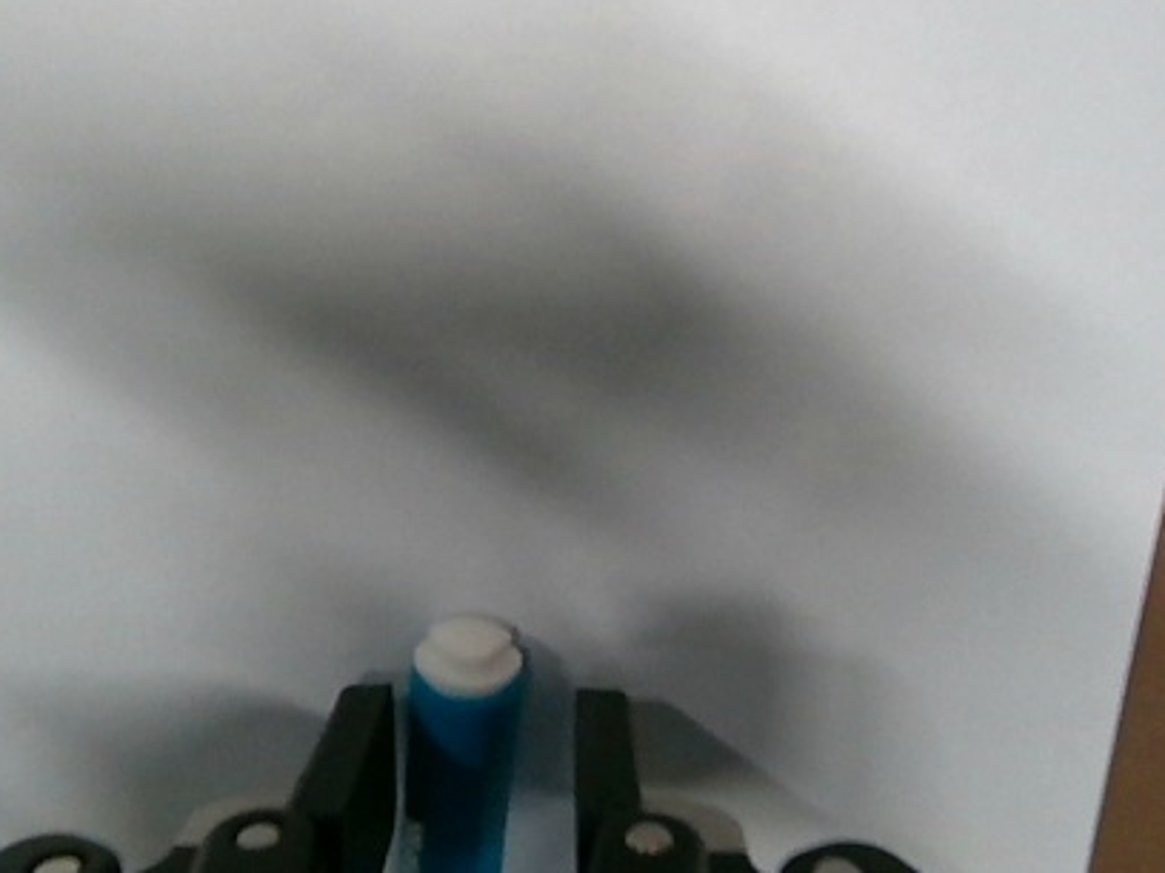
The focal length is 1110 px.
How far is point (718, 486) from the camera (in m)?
0.16
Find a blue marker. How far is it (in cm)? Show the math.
Location: (464, 703)
Opposite edges: (404, 823), (503, 835)
Size in the image = sqrt((503 - 404)^2 + (835 - 823)^2) = 100 px
True size: about 1.4 cm
Distance from the camera = focal length * true size / size in the image = 1110 * 1.4 / 100 = 15.5 cm
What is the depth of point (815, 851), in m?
0.12
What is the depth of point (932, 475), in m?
0.16
